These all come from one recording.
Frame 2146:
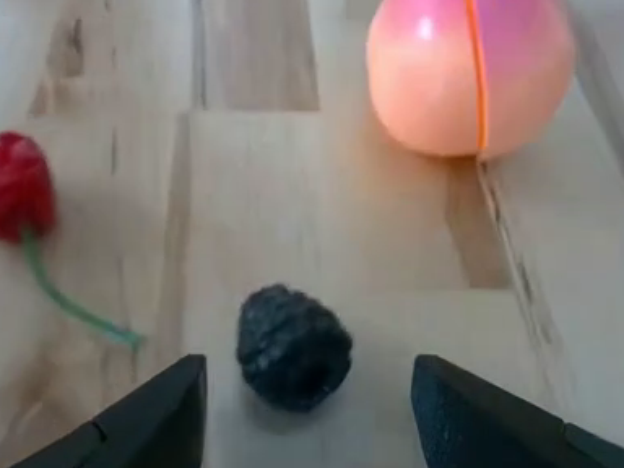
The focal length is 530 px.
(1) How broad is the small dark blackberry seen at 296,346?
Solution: 2.6 cm
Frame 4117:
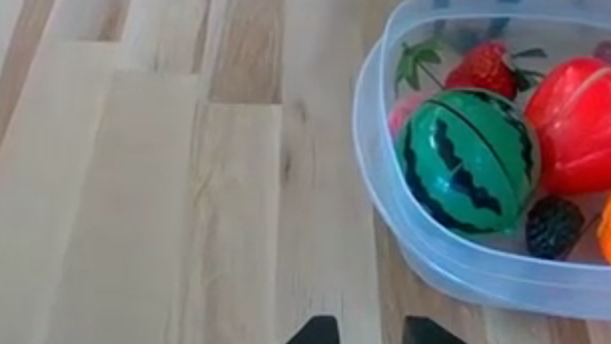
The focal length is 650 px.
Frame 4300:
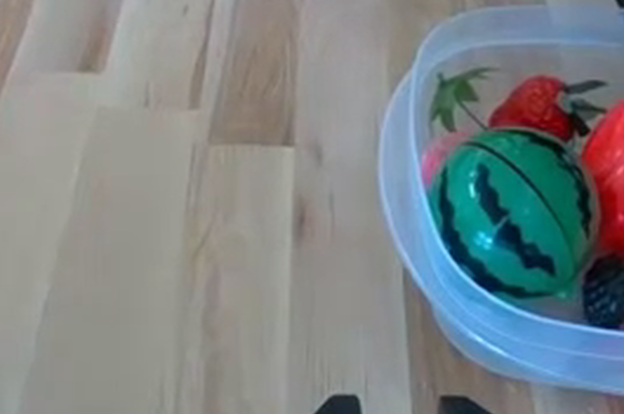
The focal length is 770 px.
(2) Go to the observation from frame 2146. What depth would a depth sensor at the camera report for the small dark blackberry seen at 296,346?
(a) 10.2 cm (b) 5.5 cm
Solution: (a) 10.2 cm
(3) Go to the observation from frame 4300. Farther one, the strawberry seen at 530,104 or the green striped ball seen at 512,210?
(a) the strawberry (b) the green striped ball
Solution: (a) the strawberry
